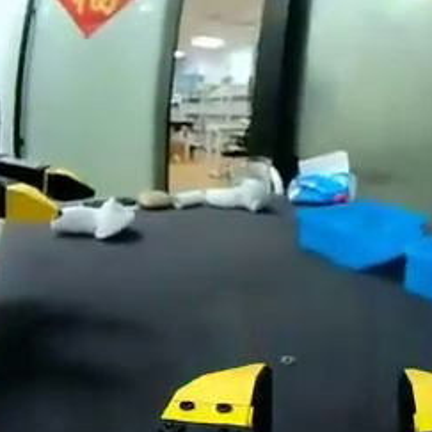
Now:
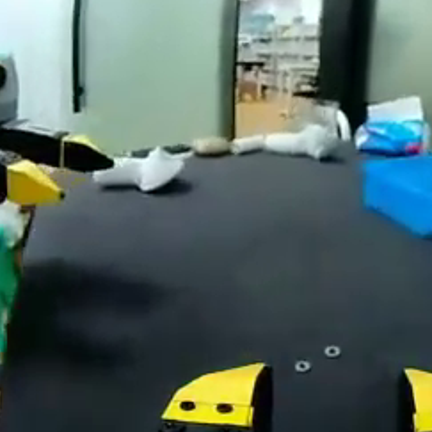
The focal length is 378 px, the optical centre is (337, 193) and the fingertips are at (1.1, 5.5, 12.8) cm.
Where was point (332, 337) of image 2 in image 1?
[287, 354]
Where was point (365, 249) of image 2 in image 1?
[305, 284]
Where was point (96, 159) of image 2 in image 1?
[80, 190]
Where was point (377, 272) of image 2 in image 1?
[318, 301]
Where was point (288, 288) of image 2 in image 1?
[243, 318]
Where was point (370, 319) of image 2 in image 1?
[319, 341]
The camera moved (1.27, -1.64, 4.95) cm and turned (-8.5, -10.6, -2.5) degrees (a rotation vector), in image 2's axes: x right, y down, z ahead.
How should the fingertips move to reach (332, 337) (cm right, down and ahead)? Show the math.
Match in image 1: (287, 354)
Lens distortion: too large to triangulate
Depth by eye ≈ 25.1 cm
Right of the camera ≈ -0.3 cm
Down from the camera ≈ 10.1 cm
From the fingertips = (right, down, depth) - fingertips = (-0.3, 10.1, 25.1) - (1.1, 5.5, 12.8) = (-1.4, 4.6, 12.3) cm
Is that point where the fingertips would close? no
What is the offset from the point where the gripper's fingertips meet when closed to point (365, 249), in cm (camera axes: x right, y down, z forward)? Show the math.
Match in image 1: (305, 284)
Lens distortion: too large to triangulate
Depth by eye ≈ 37.4 cm
Right of the camera = (x - centre x) * depth / focal length = (365 - 337) * 37.4 / 378 = 2.8 cm
Down from the camera = (y - centre y) * depth / focal length = (249 - 193) * 37.4 / 378 = 5.5 cm
From the fingertips = (right, down, depth) - fingertips = (2.8, 5.5, 37.4) - (1.1, 5.5, 12.8) = (1.7, 0.0, 24.6) cm
Is that point where the fingertips would close? no
